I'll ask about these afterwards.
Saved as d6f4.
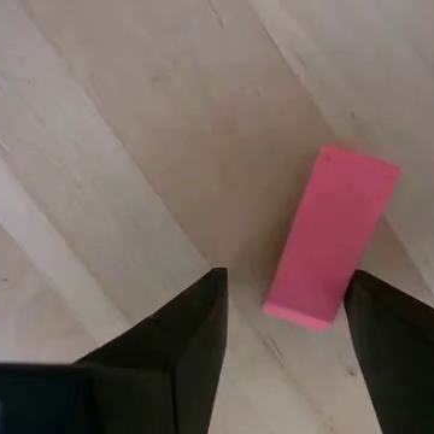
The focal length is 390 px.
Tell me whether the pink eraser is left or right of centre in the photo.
right
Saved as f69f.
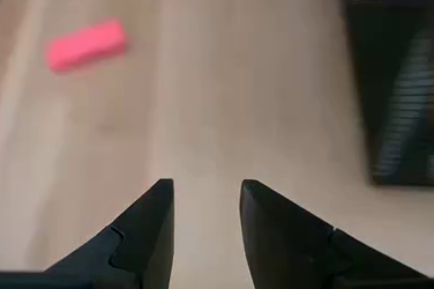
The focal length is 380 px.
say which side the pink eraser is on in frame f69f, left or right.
left
